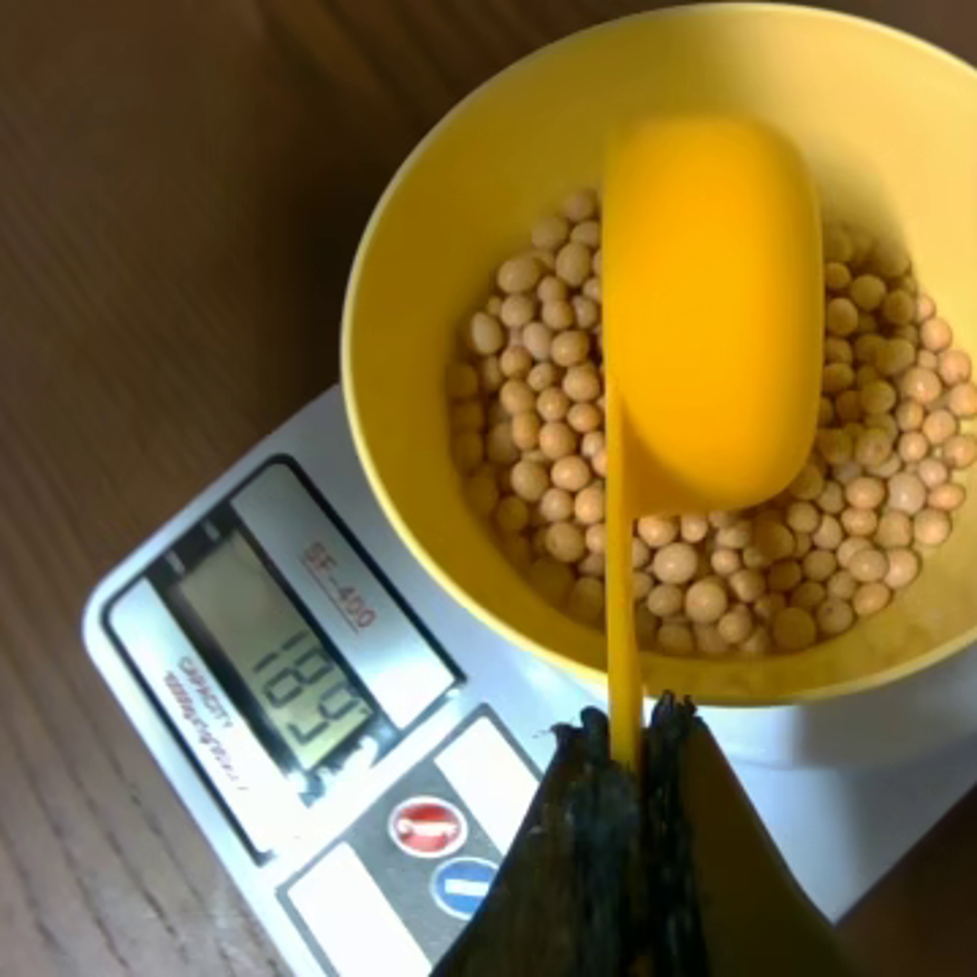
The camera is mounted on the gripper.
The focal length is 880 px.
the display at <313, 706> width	18 mm
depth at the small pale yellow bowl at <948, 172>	153 mm
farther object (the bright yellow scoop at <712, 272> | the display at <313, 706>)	The display
